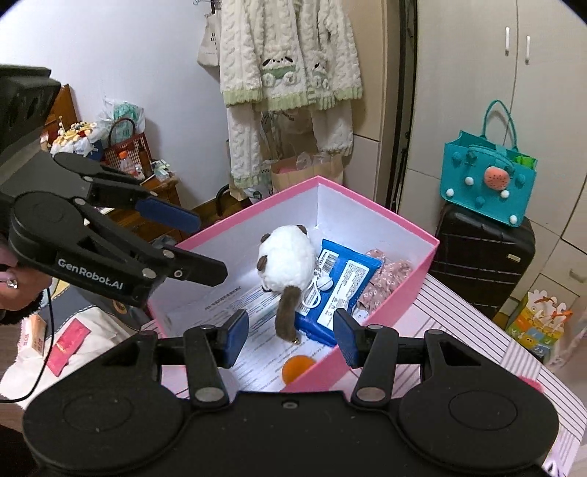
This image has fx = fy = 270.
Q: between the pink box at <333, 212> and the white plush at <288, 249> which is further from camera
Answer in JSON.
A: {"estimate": "pink box"}
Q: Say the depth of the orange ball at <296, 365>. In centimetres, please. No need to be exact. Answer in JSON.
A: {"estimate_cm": 27}
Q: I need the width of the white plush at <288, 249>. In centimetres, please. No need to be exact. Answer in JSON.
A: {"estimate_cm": 6}
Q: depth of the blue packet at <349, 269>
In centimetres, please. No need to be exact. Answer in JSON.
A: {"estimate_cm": 34}
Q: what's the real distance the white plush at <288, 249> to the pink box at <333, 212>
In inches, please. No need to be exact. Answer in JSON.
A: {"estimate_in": 5}
